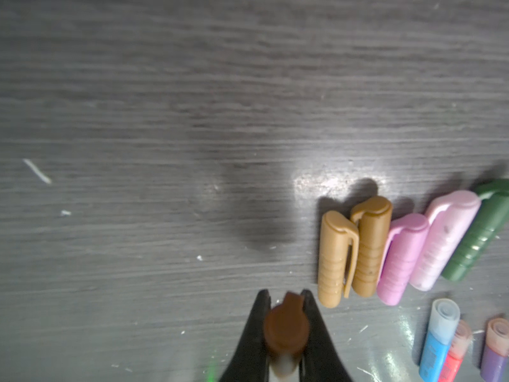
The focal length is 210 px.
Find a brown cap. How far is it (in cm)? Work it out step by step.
Position in the image: (286, 322)
Endpoints: (263, 324), (309, 324)
Span in pixels = 309 - 263 = 46 px
Physical span ~ 1.4 cm
Depth = focal length * physical span / span in pixels = 210 * 1.4 / 46 = 6.4 cm
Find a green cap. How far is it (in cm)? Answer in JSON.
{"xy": [503, 193], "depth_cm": 9.1}
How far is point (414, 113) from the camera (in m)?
0.079
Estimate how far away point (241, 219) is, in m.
0.097
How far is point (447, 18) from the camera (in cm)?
6.5
